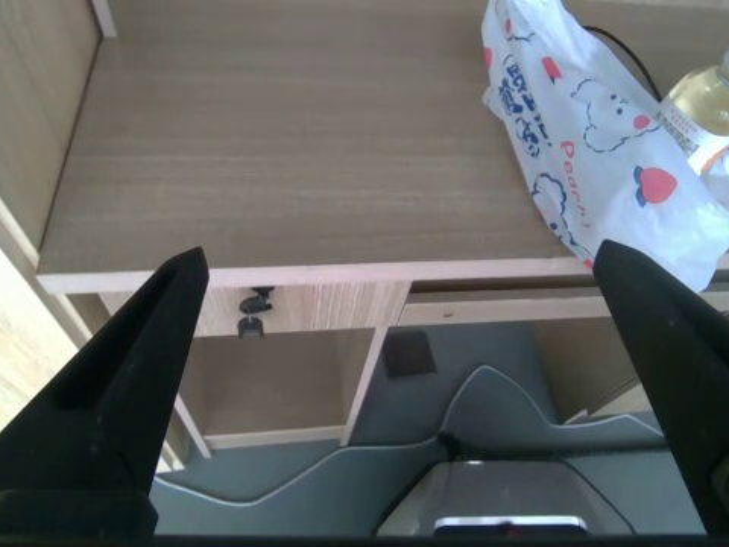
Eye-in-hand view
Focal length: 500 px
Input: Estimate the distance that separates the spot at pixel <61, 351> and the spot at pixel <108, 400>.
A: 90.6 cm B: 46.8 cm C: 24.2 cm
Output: B
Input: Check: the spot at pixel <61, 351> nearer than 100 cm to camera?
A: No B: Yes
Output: B
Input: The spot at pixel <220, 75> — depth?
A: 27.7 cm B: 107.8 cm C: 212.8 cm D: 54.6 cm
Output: D
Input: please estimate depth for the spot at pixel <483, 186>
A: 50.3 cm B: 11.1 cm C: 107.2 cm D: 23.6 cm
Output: A
